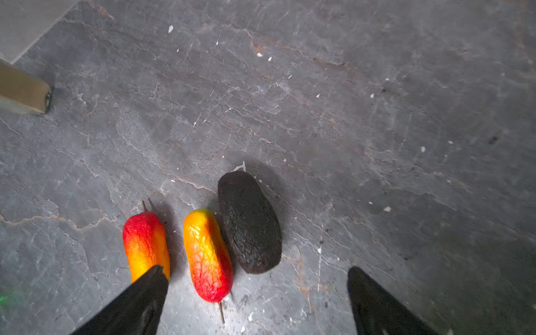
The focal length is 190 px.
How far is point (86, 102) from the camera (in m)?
0.251
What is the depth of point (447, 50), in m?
0.202
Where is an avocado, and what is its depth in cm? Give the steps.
Position in the image: (252, 229)
Edges: (224, 231), (274, 211)
Apparent span = √((274 − 224)² + (231 − 211)²) = 54 px
Actual span ≈ 4.7 cm
Depth = focal length × actual span / apparent span = 190 × 4.7 / 54 = 16.5 cm
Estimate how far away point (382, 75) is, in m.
0.206
